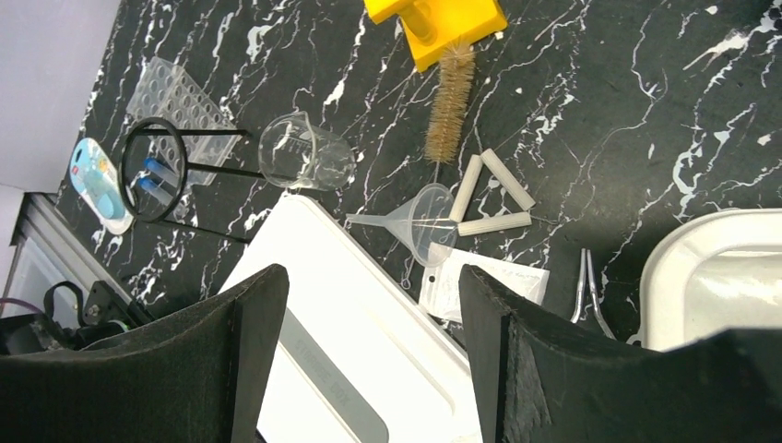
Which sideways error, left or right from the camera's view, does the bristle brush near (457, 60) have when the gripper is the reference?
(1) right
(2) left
1

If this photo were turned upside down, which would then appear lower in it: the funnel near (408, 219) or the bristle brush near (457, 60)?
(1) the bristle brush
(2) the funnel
1

